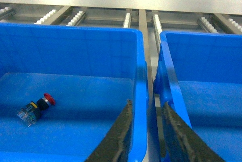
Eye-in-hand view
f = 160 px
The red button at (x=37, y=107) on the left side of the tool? yes
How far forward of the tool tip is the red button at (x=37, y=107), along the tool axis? 0.204 m
